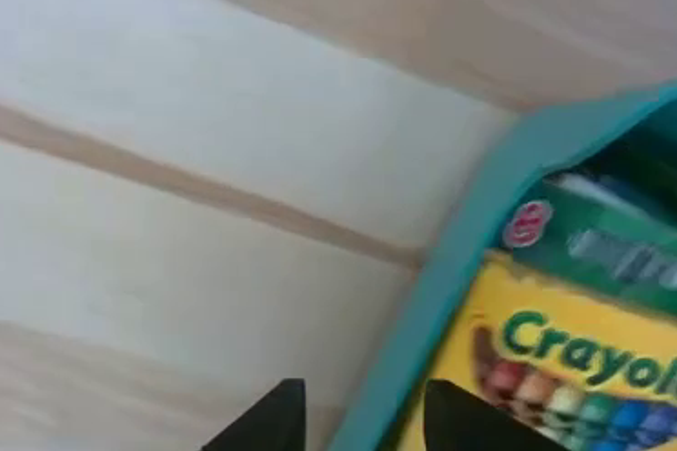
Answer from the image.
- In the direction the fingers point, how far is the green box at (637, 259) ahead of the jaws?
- 2.2 cm
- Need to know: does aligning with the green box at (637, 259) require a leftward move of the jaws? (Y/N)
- N
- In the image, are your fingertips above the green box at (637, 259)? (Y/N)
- N
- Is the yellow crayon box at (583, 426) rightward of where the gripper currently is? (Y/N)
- Y
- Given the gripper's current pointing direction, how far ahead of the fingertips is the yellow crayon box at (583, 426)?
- 1.3 cm
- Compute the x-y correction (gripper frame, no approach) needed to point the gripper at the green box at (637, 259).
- 5.7 cm to the right / 2.1 cm up
